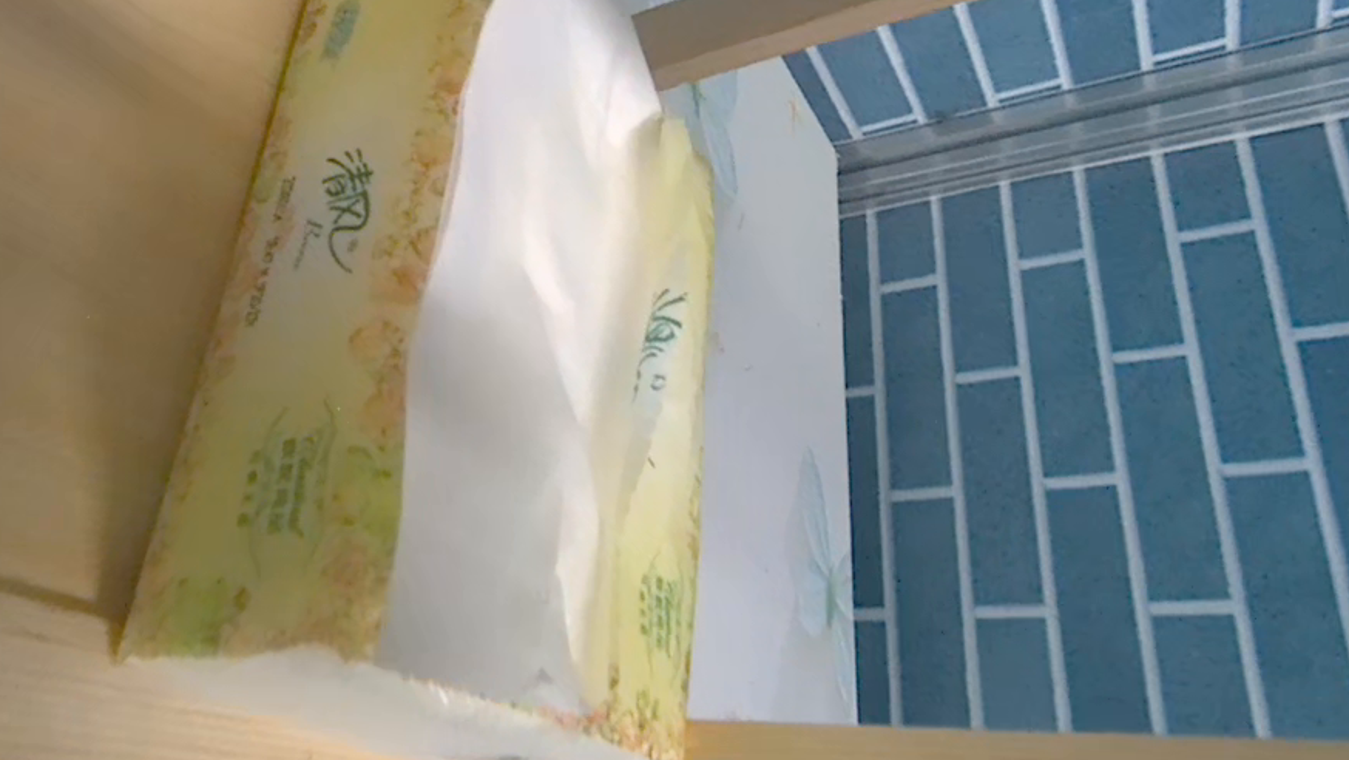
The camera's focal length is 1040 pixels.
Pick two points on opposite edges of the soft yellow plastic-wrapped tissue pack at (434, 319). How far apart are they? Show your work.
Actual span ~ 8.6 cm
Opposite edges: (234, 262), (701, 396)
Span in the image = sqrt((701 - 234)**2 + (396 - 262)**2) = 486 px
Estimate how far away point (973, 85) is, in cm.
62.3
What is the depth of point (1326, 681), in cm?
46.8
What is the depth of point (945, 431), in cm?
59.1
